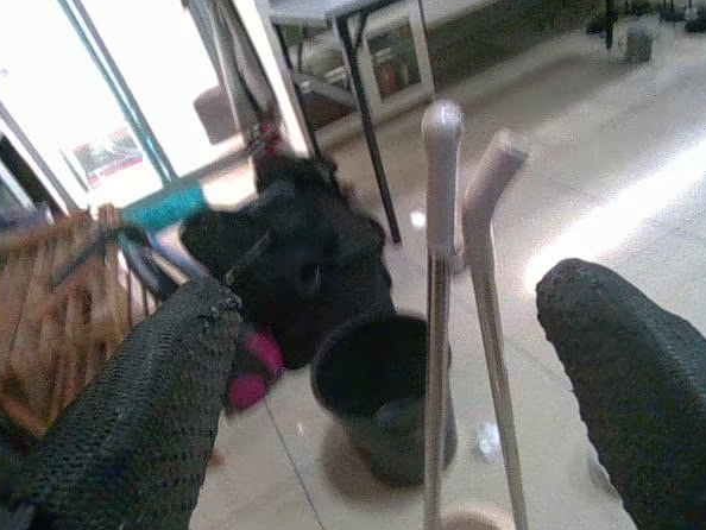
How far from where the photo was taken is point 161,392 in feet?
0.220

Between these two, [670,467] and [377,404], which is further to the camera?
[377,404]

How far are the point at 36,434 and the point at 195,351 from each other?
0.995 meters

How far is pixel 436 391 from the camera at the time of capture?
431 millimetres

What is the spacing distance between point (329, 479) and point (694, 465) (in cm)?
100.7

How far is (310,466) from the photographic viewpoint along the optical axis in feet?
3.317

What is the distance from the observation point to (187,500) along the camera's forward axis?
0.076 meters

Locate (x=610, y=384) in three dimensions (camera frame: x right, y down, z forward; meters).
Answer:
(0.041, 0.019, 0.077)

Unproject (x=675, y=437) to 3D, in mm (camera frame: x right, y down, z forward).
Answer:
(43, 23, 63)

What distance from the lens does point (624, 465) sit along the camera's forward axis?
75 mm

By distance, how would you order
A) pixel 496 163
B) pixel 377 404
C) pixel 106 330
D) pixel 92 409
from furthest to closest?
pixel 377 404 → pixel 106 330 → pixel 496 163 → pixel 92 409

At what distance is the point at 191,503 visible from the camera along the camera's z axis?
80 millimetres

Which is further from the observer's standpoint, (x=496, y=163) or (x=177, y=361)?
(x=496, y=163)

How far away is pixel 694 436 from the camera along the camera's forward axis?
6.0cm

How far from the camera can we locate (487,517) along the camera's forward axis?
0.786 meters

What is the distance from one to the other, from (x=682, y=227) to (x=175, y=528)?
1460mm

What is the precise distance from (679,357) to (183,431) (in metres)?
0.072

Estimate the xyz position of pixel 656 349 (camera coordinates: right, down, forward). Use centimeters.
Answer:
(4.4, 1.2, 6.9)

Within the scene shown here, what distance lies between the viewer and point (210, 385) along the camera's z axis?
0.085m

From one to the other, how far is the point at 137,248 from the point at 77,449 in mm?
1125

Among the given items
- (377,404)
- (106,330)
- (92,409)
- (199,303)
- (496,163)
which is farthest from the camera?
(377,404)

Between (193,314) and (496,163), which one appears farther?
(496,163)

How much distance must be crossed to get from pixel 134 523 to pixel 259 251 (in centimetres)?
105.9
